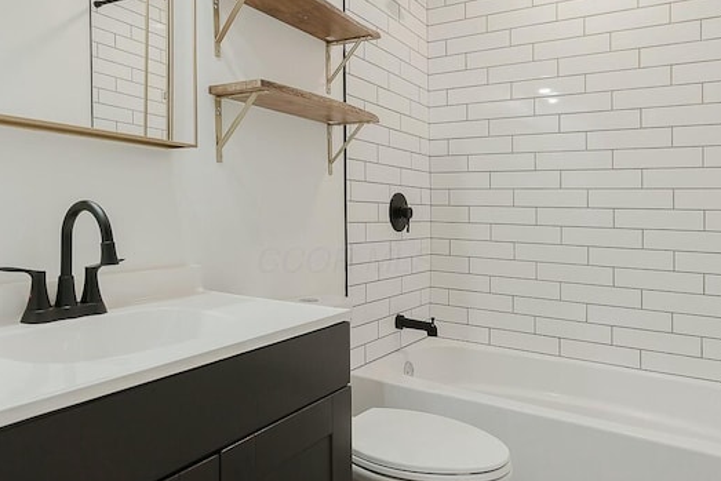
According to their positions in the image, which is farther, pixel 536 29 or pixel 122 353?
pixel 536 29

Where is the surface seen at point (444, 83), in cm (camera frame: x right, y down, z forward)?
(43, -81, 287)

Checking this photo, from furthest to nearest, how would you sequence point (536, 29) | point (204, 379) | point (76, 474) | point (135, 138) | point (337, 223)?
1. point (536, 29)
2. point (337, 223)
3. point (135, 138)
4. point (204, 379)
5. point (76, 474)

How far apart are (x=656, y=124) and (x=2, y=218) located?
238 cm

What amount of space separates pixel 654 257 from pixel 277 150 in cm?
165

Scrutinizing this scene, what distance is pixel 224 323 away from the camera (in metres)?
1.13

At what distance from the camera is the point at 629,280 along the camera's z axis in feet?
7.96

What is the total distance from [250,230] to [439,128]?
1.48 metres

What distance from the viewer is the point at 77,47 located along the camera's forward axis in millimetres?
1240

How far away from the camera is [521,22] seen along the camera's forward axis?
266 centimetres

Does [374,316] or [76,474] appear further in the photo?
[374,316]

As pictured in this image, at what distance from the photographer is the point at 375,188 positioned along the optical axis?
242 centimetres

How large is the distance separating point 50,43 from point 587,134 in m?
2.13

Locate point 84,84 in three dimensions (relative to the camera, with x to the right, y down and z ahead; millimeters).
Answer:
(-631, -356, 1254)

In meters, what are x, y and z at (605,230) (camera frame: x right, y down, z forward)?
(1.08, -0.04, 2.47)

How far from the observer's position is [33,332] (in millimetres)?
1018

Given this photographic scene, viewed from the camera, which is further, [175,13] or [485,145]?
[485,145]

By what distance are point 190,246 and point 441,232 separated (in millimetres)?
1624

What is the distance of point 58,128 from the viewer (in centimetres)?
118

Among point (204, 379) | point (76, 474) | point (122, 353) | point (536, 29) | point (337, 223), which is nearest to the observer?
point (76, 474)

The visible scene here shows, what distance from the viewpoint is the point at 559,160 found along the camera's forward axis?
2562 millimetres

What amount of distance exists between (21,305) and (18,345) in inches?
6.4

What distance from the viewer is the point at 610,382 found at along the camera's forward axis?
8.00 feet
